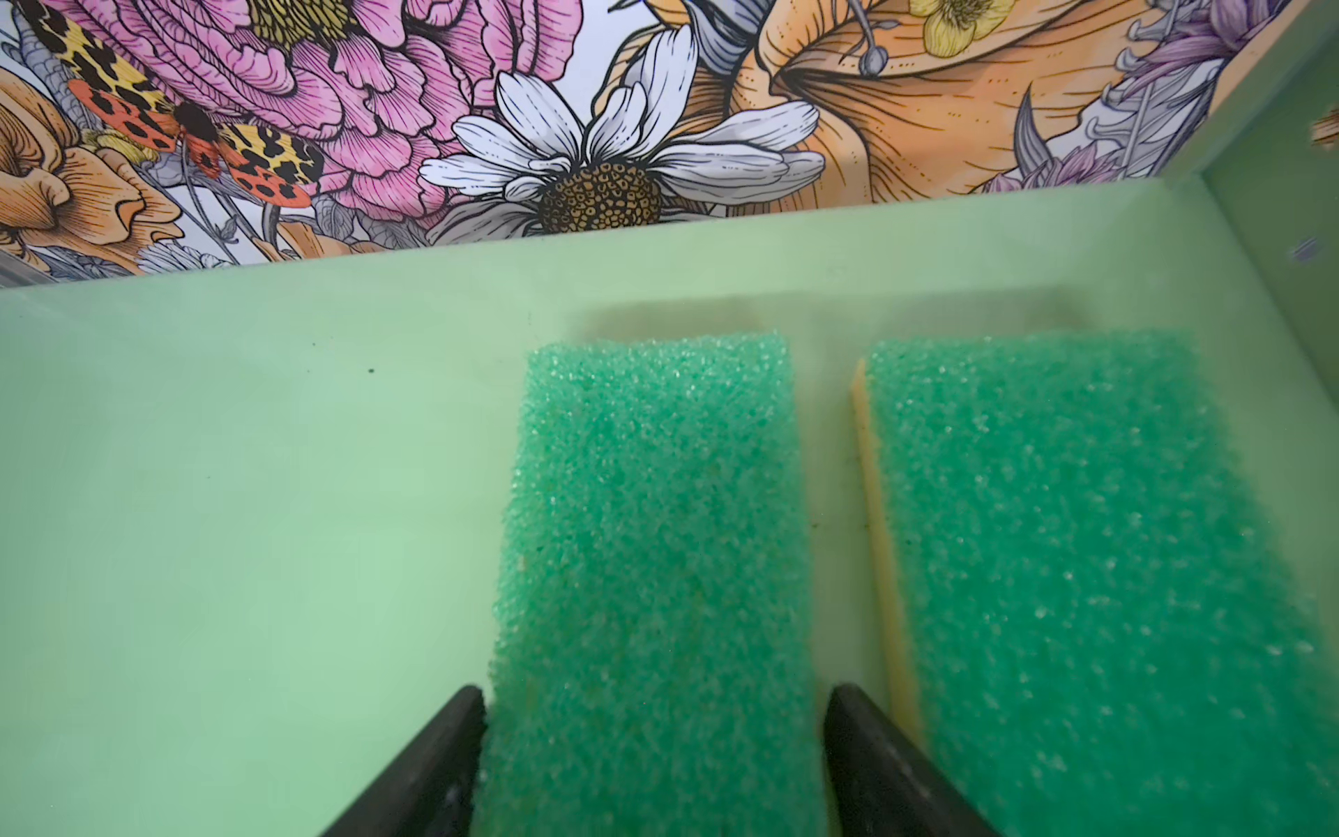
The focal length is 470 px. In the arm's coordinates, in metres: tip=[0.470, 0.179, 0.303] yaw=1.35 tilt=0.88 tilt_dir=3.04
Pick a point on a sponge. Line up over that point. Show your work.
Sponge: at (653, 722)
Going straight down, the gripper lands at: (650, 711)
Error right in the picture ≈ 0.001 m
Error up in the picture ≈ -0.001 m
Picture right, in the arm's axes = (cos(yaw), sin(yaw)) = (cos(1.35), sin(1.35)) = (0.219, 0.976)
Picture up, in the arm's axes = (-sin(yaw), cos(yaw)) = (-0.976, 0.219)
Move = error right · picture right + error up · picture up = 0.001 · (0.219, 0.976) + (-0.001) · (-0.976, 0.219) = (0.001, 0.001) m
Target = tip + move = (0.470, 0.179) + (0.001, 0.001) = (0.471, 0.180) m
Distance to move = √(0.001² + 0.001²) = 0.001 m
Lined up already (within 0.02 m)? 0.001 < 0.02, so yes
